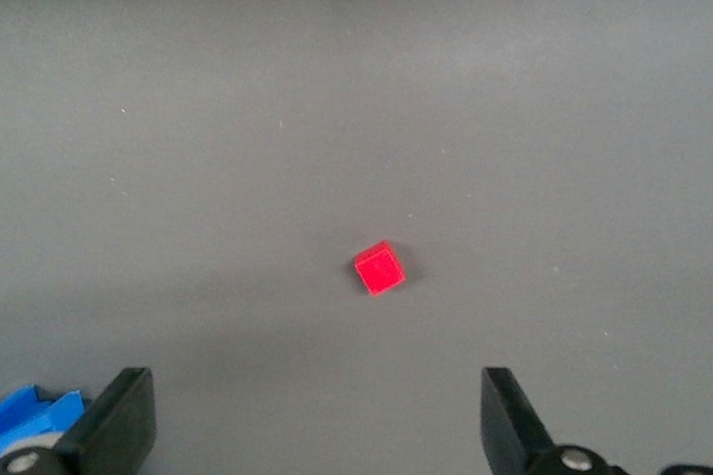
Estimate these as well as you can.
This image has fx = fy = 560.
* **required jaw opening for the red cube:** 1.5 in
